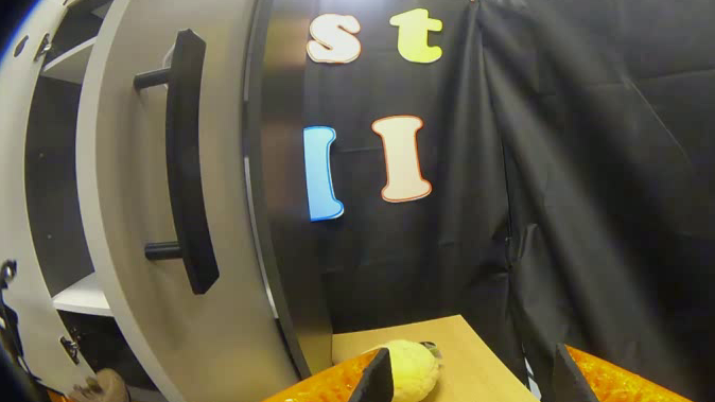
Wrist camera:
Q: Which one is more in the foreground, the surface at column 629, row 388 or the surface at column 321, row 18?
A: surface at column 629, row 388
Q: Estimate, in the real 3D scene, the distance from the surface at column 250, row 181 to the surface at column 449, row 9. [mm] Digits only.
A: 1254
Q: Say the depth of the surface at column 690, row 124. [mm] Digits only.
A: 385
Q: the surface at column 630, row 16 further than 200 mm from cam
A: yes
